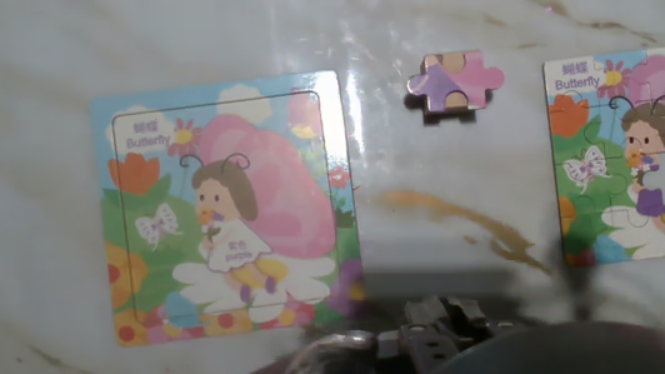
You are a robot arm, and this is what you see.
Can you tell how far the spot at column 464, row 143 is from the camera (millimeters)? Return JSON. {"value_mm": 330}
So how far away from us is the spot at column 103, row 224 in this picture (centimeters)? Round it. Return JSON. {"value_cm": 33}
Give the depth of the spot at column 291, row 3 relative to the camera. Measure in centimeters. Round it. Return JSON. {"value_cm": 33}
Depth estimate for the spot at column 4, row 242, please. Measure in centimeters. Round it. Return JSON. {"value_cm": 33}
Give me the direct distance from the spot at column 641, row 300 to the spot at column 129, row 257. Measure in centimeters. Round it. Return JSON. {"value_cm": 30}
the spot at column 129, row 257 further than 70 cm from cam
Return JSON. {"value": false}
